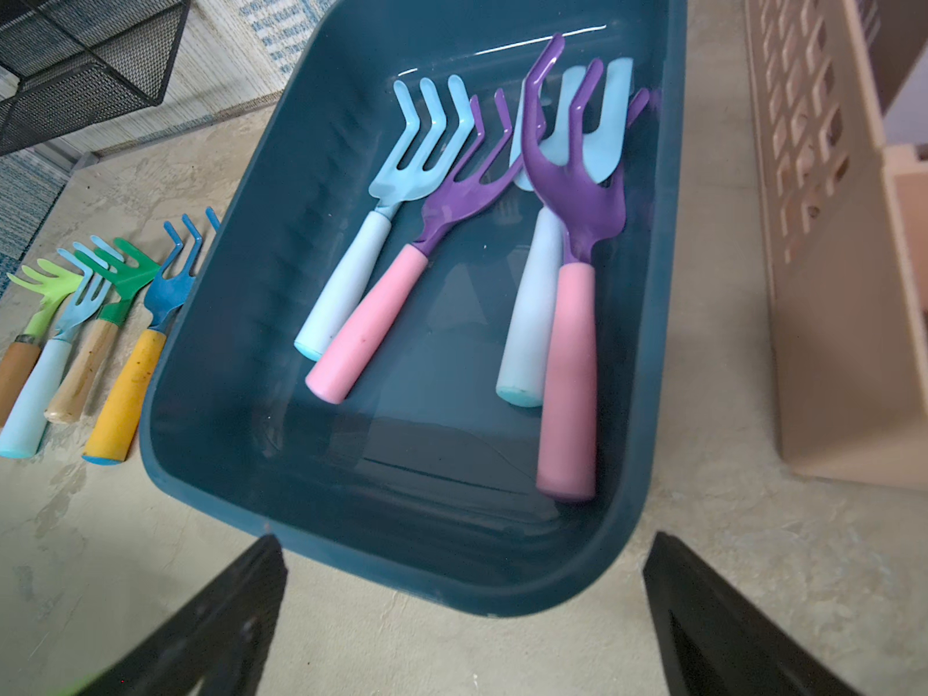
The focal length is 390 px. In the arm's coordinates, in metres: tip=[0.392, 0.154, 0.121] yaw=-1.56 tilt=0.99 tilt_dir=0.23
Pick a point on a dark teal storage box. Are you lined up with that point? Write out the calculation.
Dark teal storage box: at (207, 360)
Where the gripper would land, going straight down: (501, 569)
Gap right in the picture ≈ -0.178 m
Gap up in the picture ≈ 0.100 m
Picture right, in the arm's axes = (cos(yaw), sin(yaw)) = (cos(-1.56), sin(-1.56)) = (0.011, -1.000)
Picture up, in the arm's axes = (-sin(yaw), cos(yaw)) = (1.000, 0.011)
Move = gap right × picture right + gap up × picture up = -0.178 × (0.011, -1.000) + 0.100 × (1.000, 0.011) = (0.098, 0.179) m
Goal = tip + move = (0.392, 0.154) + (0.098, 0.179) = (0.490, 0.333) m
Length of the move = √(0.098² + 0.179²) = 0.204 m
Lined up (within 0.02 m)? 0.204 ≥ 0.02, so no
